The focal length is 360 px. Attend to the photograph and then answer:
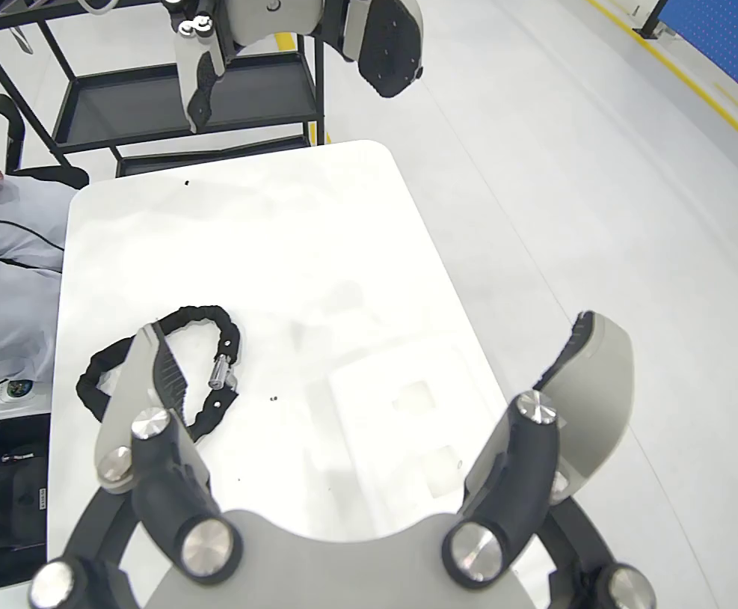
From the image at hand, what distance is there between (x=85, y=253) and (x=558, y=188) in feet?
5.70

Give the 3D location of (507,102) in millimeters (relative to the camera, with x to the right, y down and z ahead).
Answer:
(726, -1076, 1862)

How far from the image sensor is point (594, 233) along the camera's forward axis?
1.50m

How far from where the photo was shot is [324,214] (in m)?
0.62

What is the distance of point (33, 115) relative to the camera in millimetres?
848

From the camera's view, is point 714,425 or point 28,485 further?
point 714,425

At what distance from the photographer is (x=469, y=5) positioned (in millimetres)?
2342

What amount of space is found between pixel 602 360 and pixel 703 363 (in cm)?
165.3

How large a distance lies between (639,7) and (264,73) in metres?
3.13

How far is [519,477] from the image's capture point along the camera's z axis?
0.231 feet

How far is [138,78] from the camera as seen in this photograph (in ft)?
3.47

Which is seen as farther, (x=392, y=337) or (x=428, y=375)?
(x=392, y=337)

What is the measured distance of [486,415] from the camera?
462 millimetres

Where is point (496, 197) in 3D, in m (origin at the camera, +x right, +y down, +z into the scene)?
(0.538, -0.461, 1.532)

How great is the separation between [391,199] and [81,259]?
0.53 meters

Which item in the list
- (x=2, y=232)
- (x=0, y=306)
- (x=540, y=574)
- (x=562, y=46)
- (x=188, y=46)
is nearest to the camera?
(x=188, y=46)

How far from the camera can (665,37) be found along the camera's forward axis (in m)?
2.45

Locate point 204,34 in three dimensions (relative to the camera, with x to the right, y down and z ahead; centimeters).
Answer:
(-8.6, -14.1, 17.4)

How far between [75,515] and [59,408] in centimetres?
13.8

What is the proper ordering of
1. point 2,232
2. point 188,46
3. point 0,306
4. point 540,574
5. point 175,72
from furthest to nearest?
point 175,72
point 2,232
point 0,306
point 540,574
point 188,46

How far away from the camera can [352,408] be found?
1.467 feet

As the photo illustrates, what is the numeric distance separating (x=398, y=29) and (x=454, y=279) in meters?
1.18

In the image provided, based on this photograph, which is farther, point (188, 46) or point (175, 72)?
point (175, 72)
